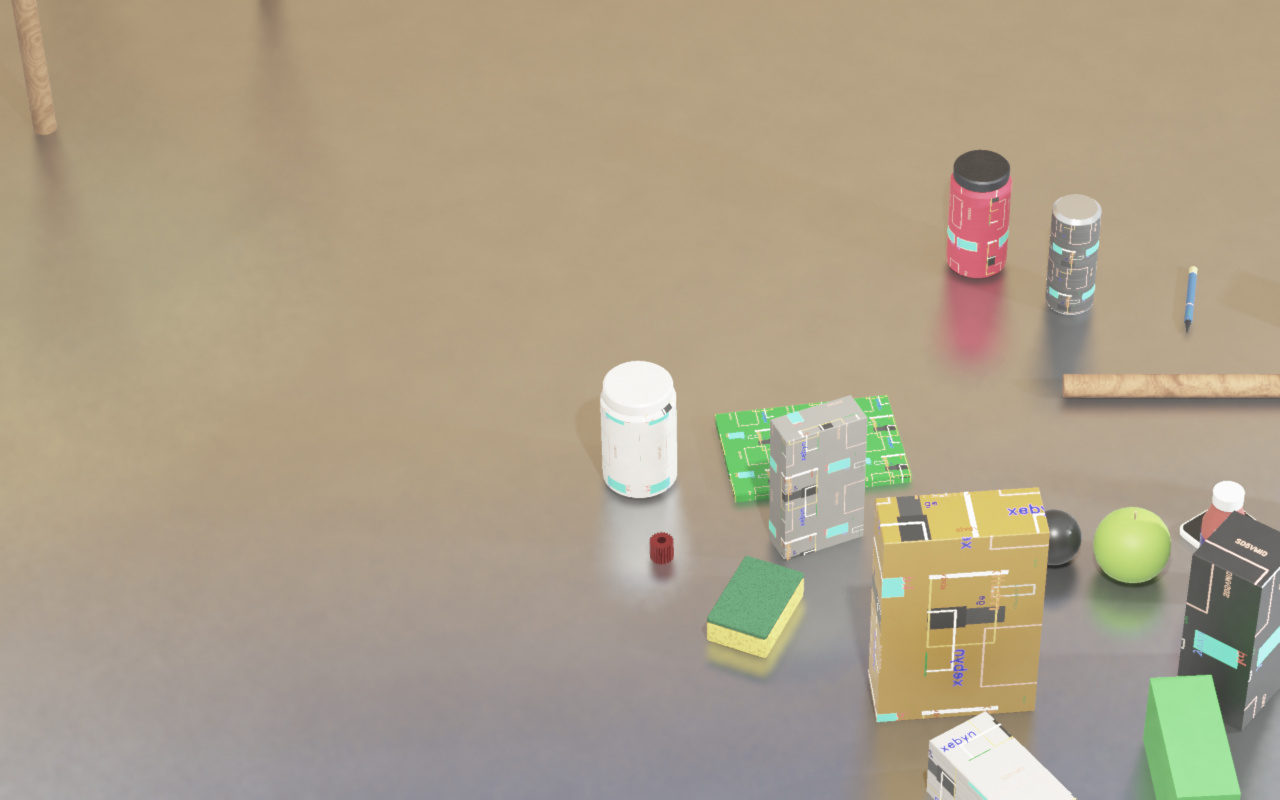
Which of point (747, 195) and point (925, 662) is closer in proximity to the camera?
point (925, 662)

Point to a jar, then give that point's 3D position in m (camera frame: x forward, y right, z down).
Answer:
(638, 429), at (3.464, -0.002, 0.030)

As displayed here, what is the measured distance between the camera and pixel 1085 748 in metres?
3.262

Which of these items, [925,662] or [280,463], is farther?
[280,463]

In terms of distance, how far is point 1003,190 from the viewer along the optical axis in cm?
371.9

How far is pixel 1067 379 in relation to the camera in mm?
3625

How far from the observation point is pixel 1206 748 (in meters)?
3.145

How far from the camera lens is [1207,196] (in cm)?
389.7

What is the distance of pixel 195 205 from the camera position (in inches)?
154.29

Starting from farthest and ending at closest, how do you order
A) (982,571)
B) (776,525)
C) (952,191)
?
(952,191), (776,525), (982,571)

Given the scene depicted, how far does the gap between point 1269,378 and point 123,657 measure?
124.2 centimetres

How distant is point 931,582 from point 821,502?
28.0 cm

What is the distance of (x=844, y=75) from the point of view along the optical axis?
13.402 ft

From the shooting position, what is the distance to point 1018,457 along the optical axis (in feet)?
11.719

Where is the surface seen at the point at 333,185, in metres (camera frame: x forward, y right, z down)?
(3.942, -0.356, -0.249)

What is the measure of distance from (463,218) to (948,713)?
0.935 meters

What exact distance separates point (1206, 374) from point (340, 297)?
3.144ft

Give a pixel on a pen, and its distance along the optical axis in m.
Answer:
[1190, 297], 3.749 m

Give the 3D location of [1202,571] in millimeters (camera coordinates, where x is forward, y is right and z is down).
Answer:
(3184, 528, 161)
